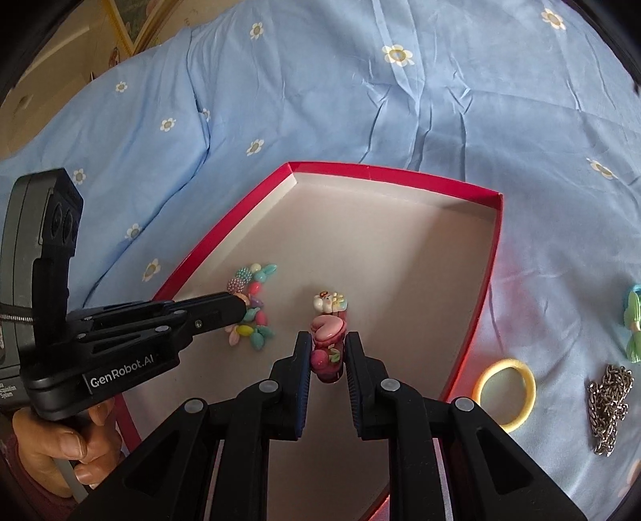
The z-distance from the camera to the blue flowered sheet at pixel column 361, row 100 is 31 centimeters.
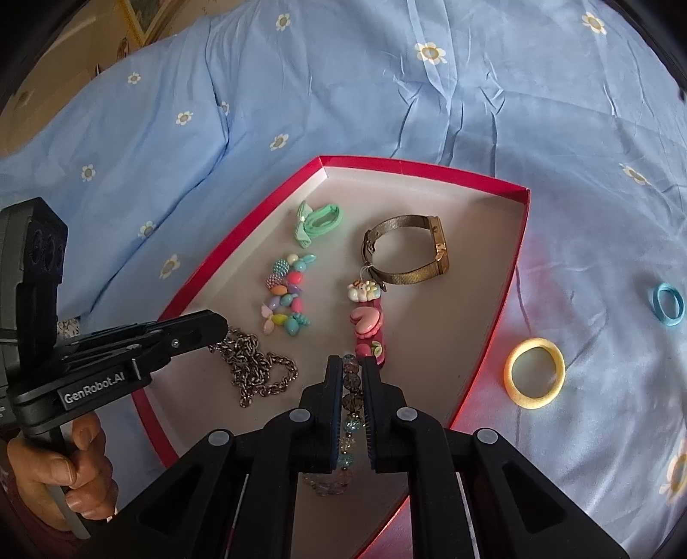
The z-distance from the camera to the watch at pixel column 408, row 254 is 18 centimeters.
